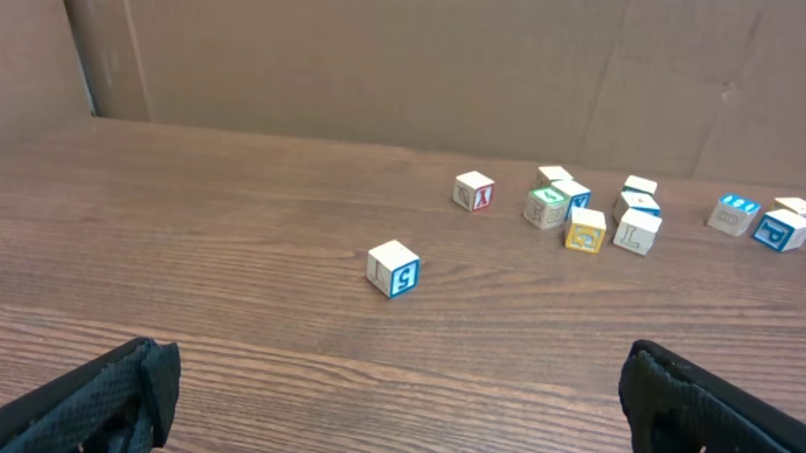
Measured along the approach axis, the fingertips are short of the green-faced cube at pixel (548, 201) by 13.0 inches.
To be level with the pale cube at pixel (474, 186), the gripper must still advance 14.1 inches.
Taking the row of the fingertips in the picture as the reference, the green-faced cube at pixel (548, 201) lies above it.
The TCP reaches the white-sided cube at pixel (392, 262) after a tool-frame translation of 0.3 inches right, 4.7 inches down and 8.8 inches forward.
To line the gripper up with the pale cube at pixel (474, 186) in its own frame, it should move 3.7 inches right and 4.5 inches down.
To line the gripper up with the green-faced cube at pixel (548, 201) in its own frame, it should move 6.4 inches right and 4.6 inches down.
